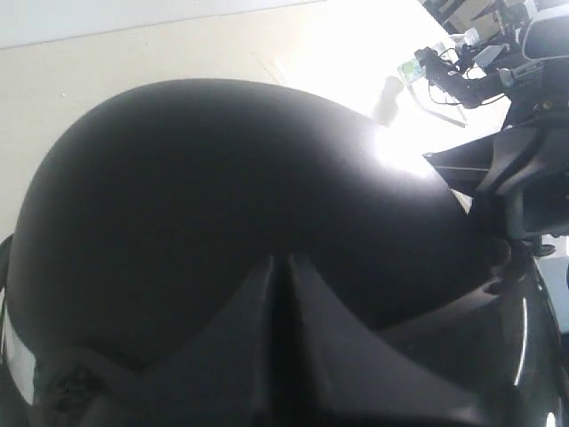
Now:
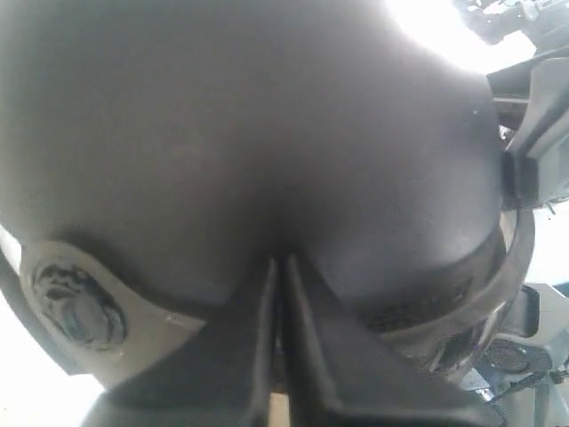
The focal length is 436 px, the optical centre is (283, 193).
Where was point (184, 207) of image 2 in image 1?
out of view
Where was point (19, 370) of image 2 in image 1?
out of view
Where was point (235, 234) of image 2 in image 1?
out of view
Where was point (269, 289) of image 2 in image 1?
on the gripper
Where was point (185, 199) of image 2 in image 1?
out of view
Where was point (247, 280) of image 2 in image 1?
on the gripper
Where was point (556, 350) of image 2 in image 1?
out of view
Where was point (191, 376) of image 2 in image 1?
on the gripper
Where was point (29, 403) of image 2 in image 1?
out of view
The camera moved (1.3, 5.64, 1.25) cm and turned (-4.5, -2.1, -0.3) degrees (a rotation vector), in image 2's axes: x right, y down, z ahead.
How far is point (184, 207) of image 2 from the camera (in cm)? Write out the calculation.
Same point in image 1: out of view, so can't triangulate
Estimated depth ≈ 11.5 cm
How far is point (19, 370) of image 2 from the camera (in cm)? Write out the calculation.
Same point in image 1: out of view, so can't triangulate
Estimated depth ≈ 35.4 cm
